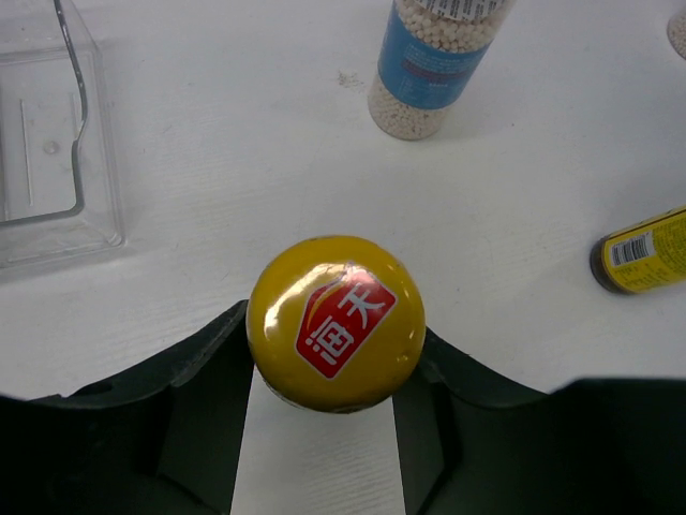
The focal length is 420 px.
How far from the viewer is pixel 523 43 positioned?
331mm

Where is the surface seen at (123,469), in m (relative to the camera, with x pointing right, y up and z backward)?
(-0.031, -0.030, -0.060)

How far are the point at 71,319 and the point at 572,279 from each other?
0.32 m

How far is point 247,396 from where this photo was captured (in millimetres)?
130

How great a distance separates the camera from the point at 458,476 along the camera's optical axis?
63mm

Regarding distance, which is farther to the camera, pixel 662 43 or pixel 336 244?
pixel 662 43

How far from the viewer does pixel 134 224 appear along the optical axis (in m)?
0.26

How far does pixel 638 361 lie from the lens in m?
0.27

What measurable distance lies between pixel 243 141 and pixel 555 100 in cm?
23.9

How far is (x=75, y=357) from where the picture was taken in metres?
0.24

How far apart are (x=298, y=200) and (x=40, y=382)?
18.5 cm

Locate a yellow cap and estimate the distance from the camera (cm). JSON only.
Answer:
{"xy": [336, 320], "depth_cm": 9.4}

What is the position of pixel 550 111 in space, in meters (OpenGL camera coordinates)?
(0.162, 0.117, -0.317)

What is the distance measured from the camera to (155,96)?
11.37 inches

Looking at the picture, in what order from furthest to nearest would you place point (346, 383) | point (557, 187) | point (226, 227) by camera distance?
point (557, 187)
point (226, 227)
point (346, 383)

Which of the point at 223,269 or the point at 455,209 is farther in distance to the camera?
the point at 455,209

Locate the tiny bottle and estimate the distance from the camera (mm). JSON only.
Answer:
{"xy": [643, 252], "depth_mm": 242}

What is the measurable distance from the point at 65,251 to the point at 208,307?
0.310ft

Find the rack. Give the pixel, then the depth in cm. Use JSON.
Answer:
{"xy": [54, 140], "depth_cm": 27.2}

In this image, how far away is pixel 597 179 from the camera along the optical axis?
30.5 centimetres
